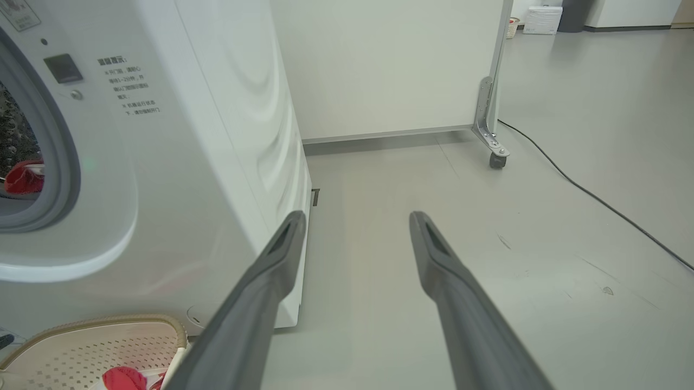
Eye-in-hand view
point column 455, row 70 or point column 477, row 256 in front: Point column 477, row 256
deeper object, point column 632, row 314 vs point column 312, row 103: Point column 312, row 103
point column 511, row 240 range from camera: 0.586 m
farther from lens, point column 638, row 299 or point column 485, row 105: Point column 485, row 105
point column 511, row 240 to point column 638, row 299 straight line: 0.231 m
